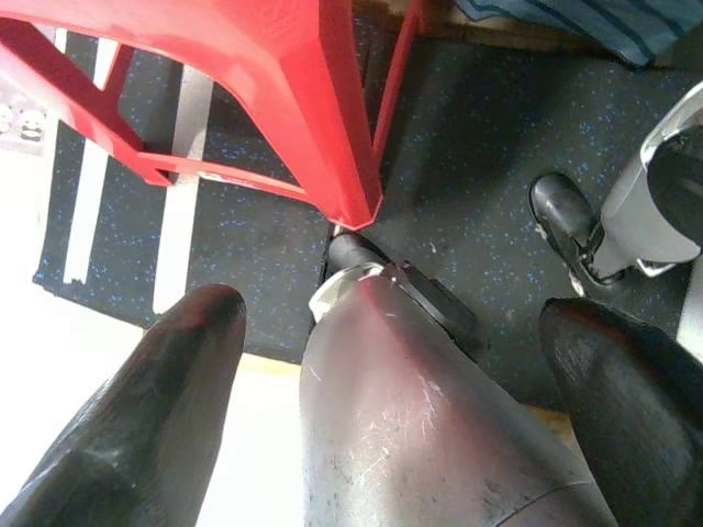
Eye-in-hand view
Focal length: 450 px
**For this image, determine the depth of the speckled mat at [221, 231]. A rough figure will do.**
Looks like 65 centimeters.

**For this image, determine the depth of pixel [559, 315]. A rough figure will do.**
Looks like 9 centimeters.

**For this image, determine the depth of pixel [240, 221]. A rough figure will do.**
Looks like 65 centimeters.

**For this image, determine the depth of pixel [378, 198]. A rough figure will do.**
Looks like 60 centimeters.

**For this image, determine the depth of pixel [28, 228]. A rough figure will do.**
Looks like 60 centimeters.

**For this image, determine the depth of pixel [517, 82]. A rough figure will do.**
Looks like 62 centimeters.

